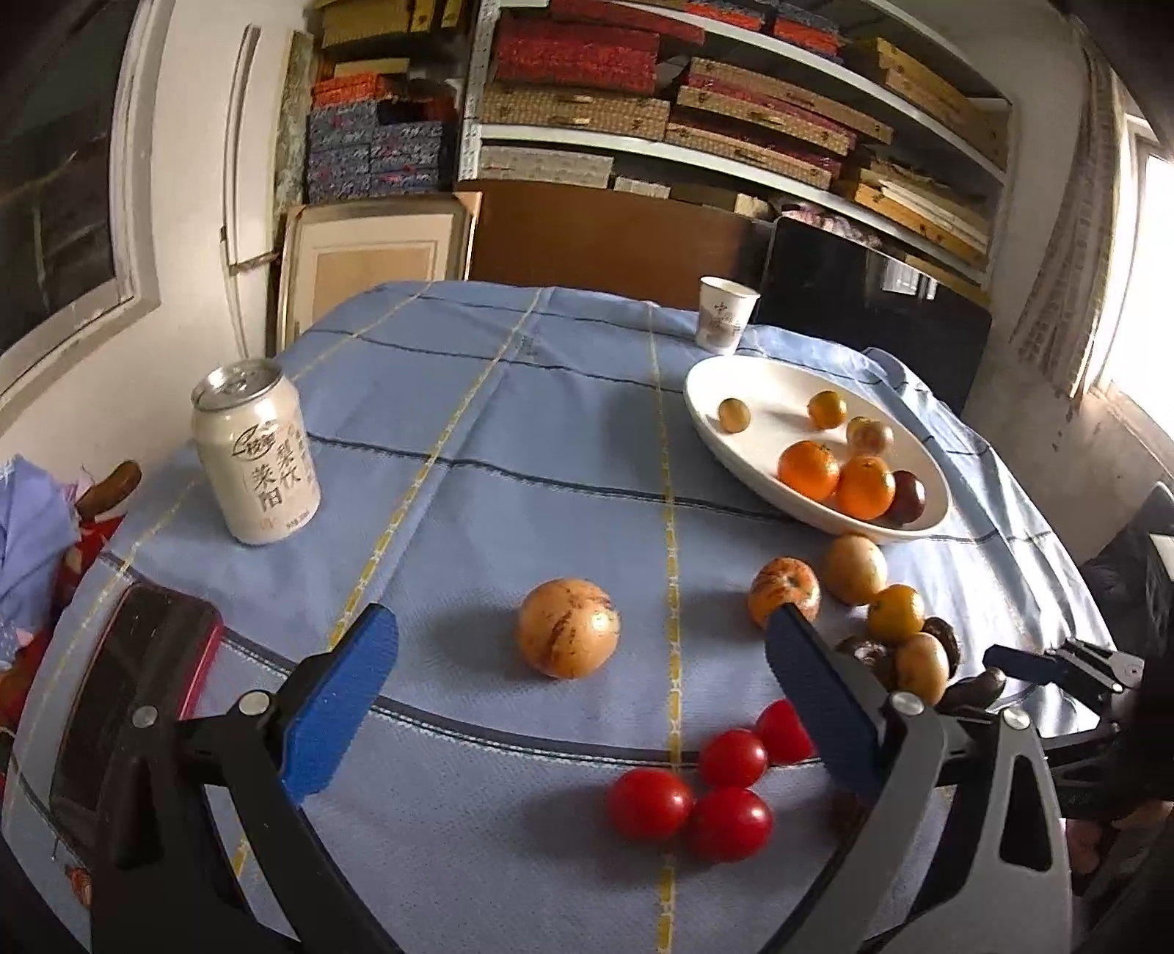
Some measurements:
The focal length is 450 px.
An arrow drawn on the photo from the drink can seen at (257, 463) to the paper cup seen at (725, 312) points which way horizontally, right or left? Right.
At a constant speed, which of the striped yellow fruit seen at (569, 628) or the paper cup seen at (725, 312) would the camera reach sooner if heading straight for it? The striped yellow fruit.
If you ran a tape measure from the lens to each object, which of the drink can seen at (257, 463) or the paper cup seen at (725, 312) would give the larger reading? The paper cup.
If a banner gradually covered the image from the bottom up, which of the paper cup seen at (725, 312) or the drink can seen at (257, 463) would be hidden first? The drink can.
Sorting the striped yellow fruit seen at (569, 628) and the drink can seen at (257, 463) by pixel row counted from the top, largest first, which ends up first in the list: the striped yellow fruit seen at (569, 628) or the drink can seen at (257, 463)? The striped yellow fruit.
Reading across the image the way English is read, which one comes earlier, the striped yellow fruit seen at (569, 628) or the drink can seen at (257, 463)? The drink can.
